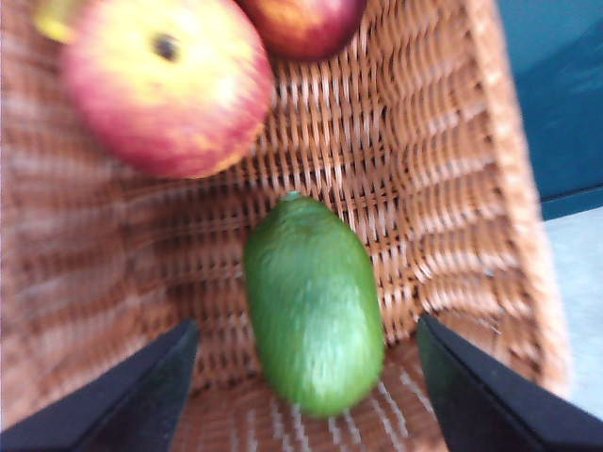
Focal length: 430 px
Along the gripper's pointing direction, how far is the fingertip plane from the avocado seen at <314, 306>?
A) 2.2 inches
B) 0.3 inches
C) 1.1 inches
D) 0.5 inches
C) 1.1 inches
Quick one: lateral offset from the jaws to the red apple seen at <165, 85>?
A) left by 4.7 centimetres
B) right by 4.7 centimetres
A) left by 4.7 centimetres
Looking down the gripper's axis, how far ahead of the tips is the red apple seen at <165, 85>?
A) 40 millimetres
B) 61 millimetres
A) 40 millimetres
